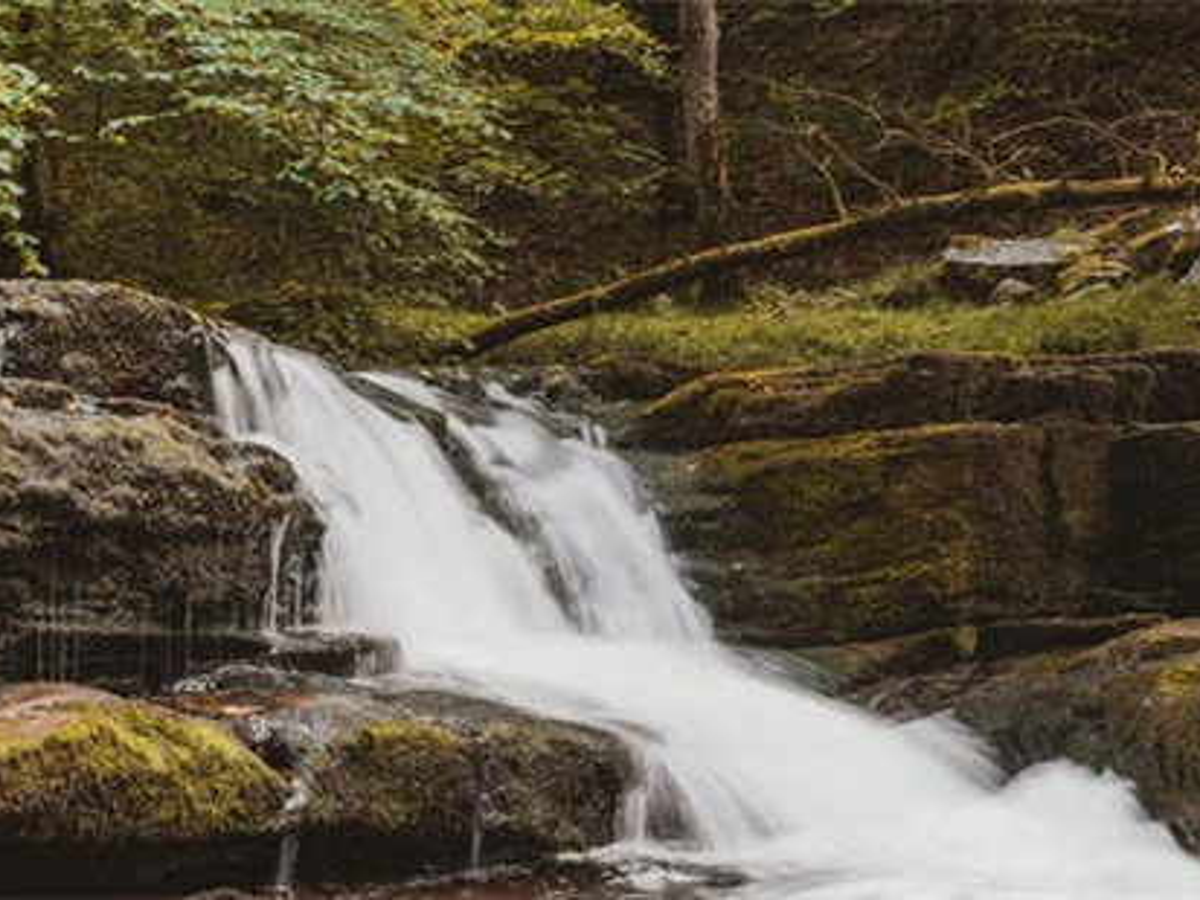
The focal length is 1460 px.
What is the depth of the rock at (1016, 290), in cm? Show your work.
Edge pixels: (989, 294), (1037, 289)
Physical span ≈ 36.1 cm
Span in pixels = √((1037 - 989)² + (294 - 289)²) = 48 px
Depth = focal length · physical span / span in pixels = 1460 · 36.1 / 48 = 1098.0 cm
